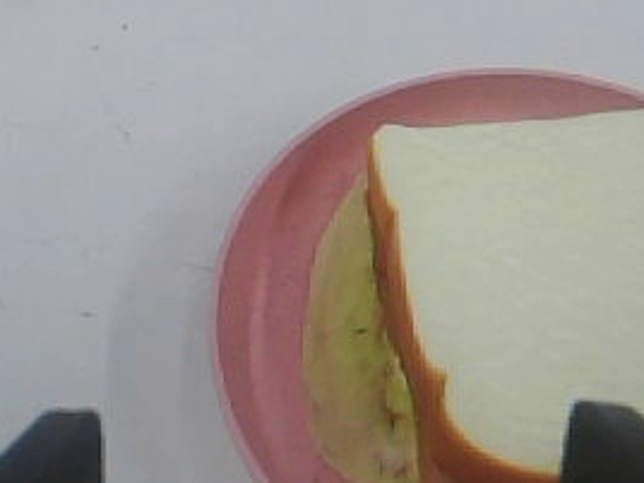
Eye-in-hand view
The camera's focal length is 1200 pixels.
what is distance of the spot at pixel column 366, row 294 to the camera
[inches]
15.5
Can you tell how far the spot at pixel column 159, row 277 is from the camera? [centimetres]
42.9
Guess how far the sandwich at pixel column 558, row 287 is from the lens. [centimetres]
36.0
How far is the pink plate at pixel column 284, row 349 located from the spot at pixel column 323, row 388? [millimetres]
20
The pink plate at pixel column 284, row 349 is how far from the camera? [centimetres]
39.8
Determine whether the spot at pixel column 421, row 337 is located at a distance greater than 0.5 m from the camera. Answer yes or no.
No
